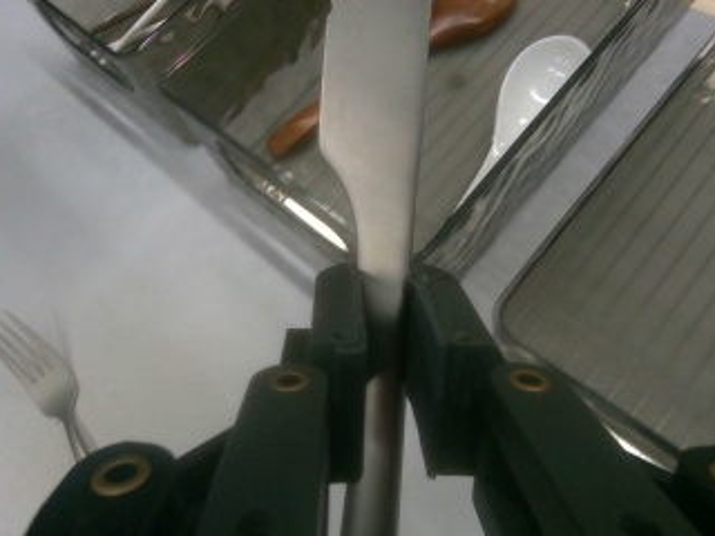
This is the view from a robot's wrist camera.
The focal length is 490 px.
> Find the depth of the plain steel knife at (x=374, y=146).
about 9.7 centimetres
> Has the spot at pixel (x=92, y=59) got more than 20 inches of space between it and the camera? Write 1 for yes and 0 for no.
0
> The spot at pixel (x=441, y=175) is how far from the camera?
about 26.4 centimetres
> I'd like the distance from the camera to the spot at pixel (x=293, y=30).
about 26.6 centimetres
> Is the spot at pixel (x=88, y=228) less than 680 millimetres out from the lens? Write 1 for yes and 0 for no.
1
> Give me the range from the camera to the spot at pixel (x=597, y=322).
about 22.3 centimetres
